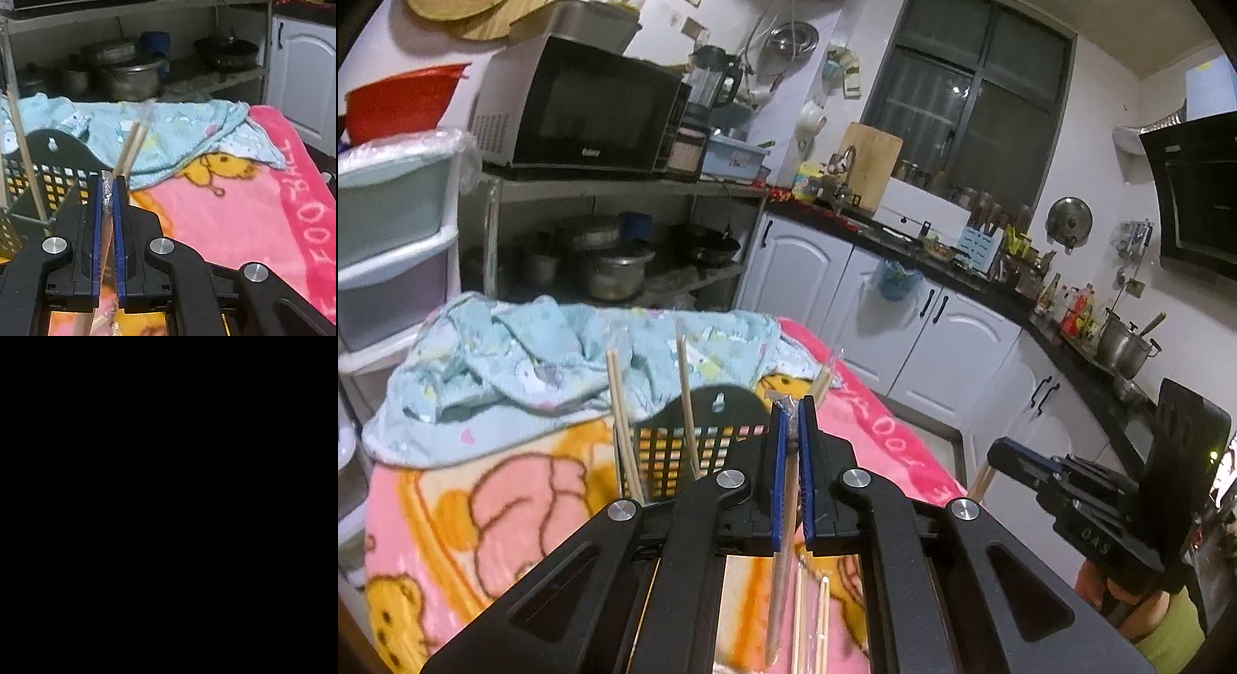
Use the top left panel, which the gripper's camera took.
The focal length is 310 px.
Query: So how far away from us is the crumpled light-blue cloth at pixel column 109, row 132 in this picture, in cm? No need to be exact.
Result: About 55 cm.
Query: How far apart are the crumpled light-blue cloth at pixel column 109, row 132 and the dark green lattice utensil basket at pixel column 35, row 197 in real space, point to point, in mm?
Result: 254 mm or so.
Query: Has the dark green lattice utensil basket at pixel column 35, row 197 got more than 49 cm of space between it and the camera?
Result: No
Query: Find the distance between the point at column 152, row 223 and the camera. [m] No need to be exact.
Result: Around 0.10 m.
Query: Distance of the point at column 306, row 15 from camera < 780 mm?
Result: No
